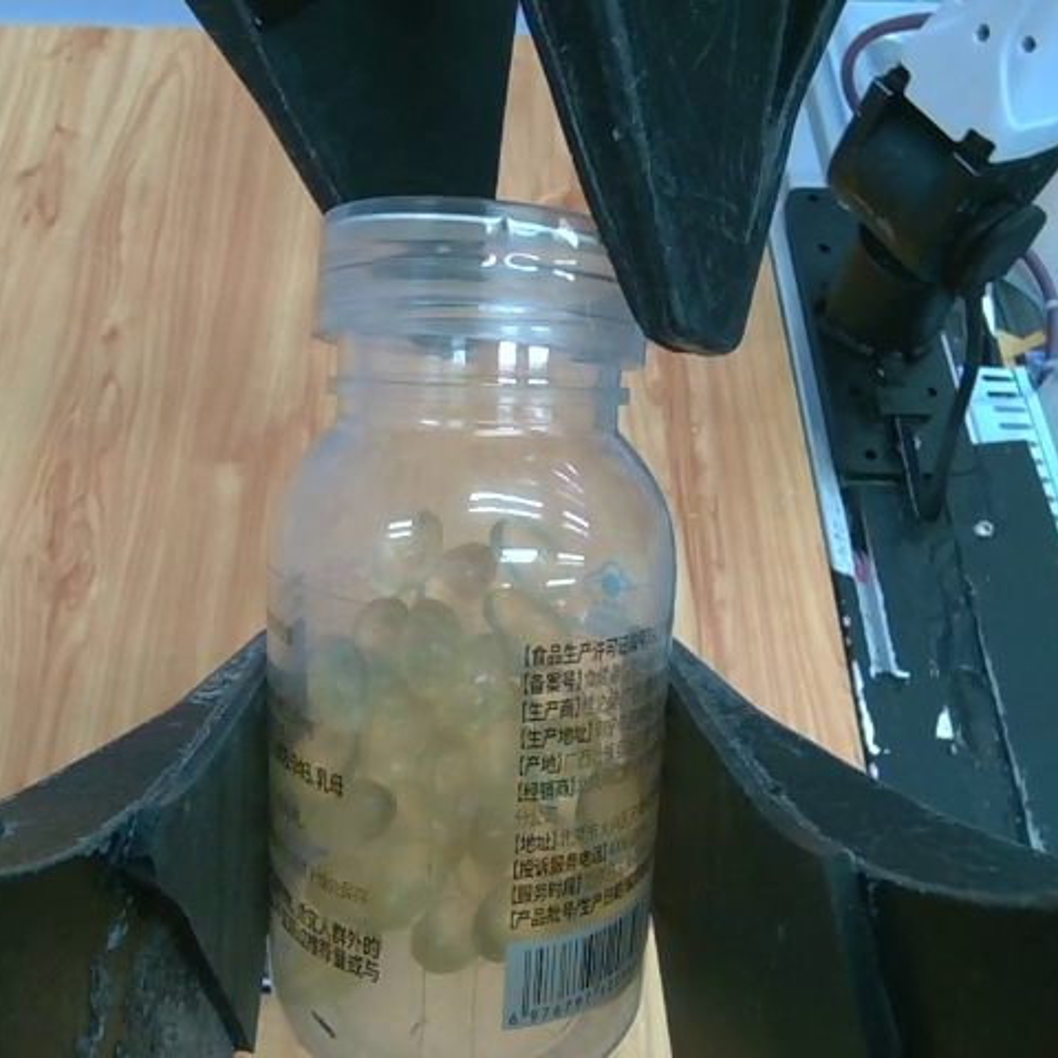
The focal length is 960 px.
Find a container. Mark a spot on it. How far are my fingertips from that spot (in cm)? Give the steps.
Where the fingertips would meet: pixel (468, 650), depth ≈ 14.9 cm
Container: pixel (470, 600), depth ≈ 9.6 cm
Forward = object depth - fingertip depth = 9.6 - 14.9 = -5.3 cm
Right of the fingertips ≈ 0.1 cm
Down from the fingertips ≈ -1.1 cm
Total distance = √(forward² + right² + down²) = √((-5.3)² + 0.1² + (-1.1)²) = 5.4 cm
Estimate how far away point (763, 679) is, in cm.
43.3
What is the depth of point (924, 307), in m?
0.472
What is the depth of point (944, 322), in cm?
49.2
